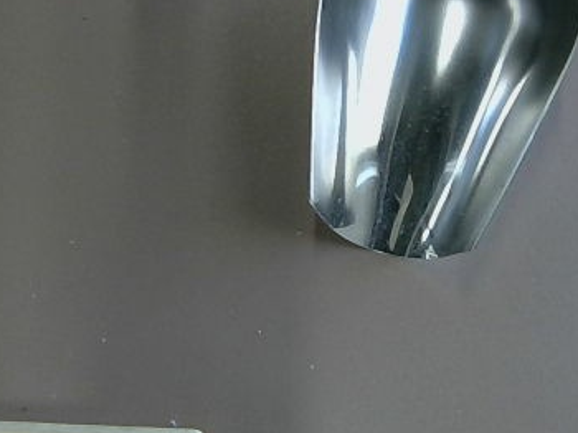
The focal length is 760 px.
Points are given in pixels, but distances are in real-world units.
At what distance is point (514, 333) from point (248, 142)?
0.136 metres

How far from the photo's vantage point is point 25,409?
0.335 metres

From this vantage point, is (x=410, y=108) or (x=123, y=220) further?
(x=123, y=220)

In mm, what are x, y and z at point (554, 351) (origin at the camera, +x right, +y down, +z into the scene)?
(109, 55, 310)

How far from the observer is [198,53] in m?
0.329

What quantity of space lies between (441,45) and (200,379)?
16.9cm

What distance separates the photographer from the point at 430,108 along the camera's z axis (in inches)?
11.60

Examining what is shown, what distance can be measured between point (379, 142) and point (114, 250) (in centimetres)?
12.3

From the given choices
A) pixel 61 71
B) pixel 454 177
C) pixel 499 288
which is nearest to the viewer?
pixel 454 177

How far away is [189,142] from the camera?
32.9 cm

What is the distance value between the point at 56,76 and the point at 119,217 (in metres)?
0.067

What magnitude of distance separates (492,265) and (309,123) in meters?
0.097

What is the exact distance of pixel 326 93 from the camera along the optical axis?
29.4 centimetres

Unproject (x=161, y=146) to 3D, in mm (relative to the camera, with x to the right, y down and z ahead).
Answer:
(-55, -30, 330)

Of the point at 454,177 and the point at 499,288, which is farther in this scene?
the point at 499,288

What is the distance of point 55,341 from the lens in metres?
0.334

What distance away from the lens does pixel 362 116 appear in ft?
0.975

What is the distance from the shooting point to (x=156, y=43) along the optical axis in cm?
33.1

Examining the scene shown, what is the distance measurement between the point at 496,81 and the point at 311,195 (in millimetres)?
83

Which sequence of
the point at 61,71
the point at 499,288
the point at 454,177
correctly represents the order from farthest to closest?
the point at 61,71 > the point at 499,288 > the point at 454,177

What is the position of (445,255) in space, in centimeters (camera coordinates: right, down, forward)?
(6.1, 1.5, 29.7)

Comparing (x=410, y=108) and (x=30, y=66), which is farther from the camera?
(x=30, y=66)

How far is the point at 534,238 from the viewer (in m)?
0.311
